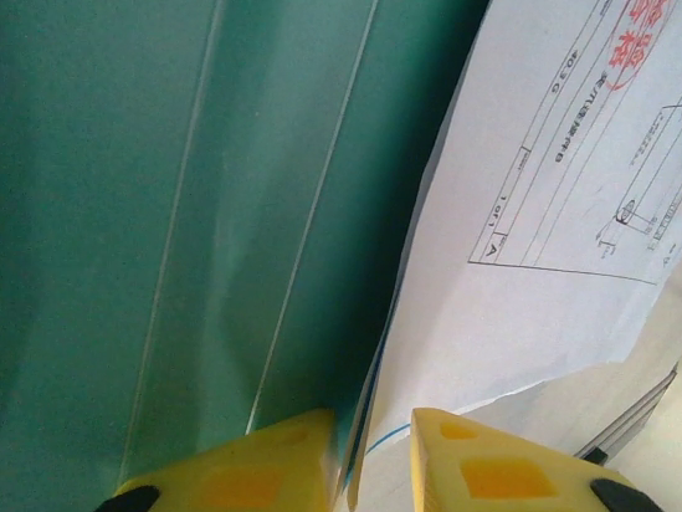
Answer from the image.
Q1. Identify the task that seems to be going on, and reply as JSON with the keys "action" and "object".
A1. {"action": "grasping or handling", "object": "printed paper"}

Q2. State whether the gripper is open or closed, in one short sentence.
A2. The gripper is partly open, with a gap between its fingers.

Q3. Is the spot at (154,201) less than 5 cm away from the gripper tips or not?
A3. No.

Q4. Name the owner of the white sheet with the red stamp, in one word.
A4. Unknown

